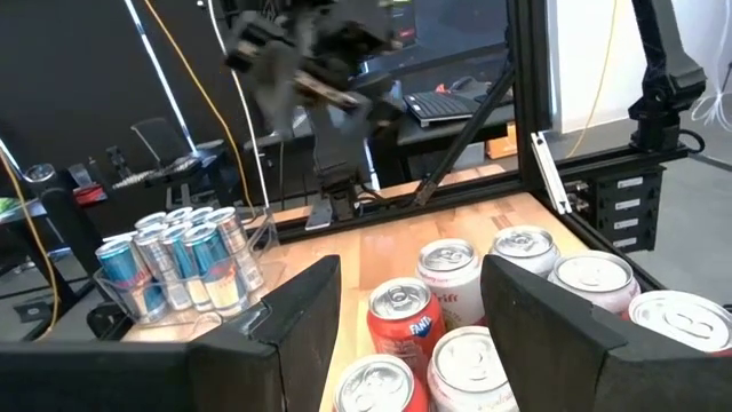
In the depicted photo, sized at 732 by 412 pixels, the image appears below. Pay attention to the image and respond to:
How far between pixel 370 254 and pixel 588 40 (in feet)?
10.024

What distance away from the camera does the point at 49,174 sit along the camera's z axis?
1.852 metres

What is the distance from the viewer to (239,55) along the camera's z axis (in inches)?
12.47

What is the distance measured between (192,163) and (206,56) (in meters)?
1.182

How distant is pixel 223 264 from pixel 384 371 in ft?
1.200

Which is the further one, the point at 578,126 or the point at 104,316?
the point at 578,126

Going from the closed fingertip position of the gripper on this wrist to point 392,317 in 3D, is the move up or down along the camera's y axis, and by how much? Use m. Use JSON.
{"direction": "down", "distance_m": 0.069}

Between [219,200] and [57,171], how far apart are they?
853 mm

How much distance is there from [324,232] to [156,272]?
302 mm

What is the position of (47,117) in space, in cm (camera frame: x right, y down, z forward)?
(-262.9, -75.2, 298.5)

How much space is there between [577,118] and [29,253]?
4151mm

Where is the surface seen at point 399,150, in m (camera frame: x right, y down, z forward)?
(0.087, -0.168, 1.059)

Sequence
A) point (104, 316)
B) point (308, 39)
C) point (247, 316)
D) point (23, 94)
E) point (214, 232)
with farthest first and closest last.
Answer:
point (23, 94) → point (104, 316) → point (214, 232) → point (308, 39) → point (247, 316)

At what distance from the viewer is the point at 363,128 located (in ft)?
1.253

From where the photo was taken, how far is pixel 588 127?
2988 millimetres

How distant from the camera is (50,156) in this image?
10.206 feet

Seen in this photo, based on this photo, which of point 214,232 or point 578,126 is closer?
point 214,232

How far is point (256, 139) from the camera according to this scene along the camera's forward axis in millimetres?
1088

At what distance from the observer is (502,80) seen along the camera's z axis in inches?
24.97

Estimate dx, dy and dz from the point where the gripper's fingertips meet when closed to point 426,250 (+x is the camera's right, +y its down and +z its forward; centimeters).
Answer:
(4.8, 2.2, 26.9)

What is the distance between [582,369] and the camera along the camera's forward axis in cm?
6.0

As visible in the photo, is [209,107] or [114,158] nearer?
[114,158]

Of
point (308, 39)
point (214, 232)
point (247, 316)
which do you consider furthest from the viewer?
point (214, 232)

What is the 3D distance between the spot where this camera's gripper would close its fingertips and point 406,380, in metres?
0.163

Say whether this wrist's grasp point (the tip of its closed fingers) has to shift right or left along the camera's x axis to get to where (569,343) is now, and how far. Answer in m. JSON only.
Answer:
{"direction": "right", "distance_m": 0.025}

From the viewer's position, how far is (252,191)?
9.240 feet

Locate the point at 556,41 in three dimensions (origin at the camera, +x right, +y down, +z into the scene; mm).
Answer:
(1447, -1298, 2837)
